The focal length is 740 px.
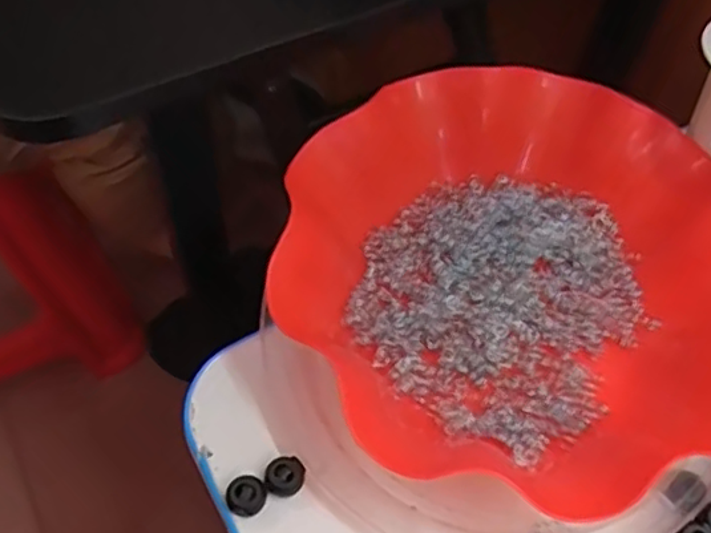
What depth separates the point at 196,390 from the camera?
0.363 metres

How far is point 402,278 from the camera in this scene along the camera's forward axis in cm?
39.2

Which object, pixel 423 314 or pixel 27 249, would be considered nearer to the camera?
pixel 423 314

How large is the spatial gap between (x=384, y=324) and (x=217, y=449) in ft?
0.328

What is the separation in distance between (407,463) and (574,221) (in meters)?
0.183

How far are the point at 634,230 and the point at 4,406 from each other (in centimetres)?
90.0

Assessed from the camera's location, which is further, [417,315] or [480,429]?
[417,315]

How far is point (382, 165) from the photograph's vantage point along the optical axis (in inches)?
15.47

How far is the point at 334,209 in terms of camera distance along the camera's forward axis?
37.9cm

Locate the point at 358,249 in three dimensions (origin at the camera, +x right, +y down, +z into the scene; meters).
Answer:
(0.001, -0.009, 0.391)

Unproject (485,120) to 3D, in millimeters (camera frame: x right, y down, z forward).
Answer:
(72, -80, 408)

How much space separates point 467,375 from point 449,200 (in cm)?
10.1

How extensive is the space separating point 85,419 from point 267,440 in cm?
82.8

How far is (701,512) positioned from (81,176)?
2.075ft

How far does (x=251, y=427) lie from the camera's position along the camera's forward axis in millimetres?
354

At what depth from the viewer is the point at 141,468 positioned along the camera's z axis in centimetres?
115.3

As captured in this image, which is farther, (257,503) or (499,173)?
(499,173)

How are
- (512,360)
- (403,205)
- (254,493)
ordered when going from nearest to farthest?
(254,493), (512,360), (403,205)

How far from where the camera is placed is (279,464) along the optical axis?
337 millimetres

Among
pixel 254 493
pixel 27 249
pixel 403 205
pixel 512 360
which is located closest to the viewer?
pixel 254 493

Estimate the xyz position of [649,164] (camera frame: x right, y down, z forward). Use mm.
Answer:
(152, -53, 382)

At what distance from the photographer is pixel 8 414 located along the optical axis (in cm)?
101.8

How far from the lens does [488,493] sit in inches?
13.54
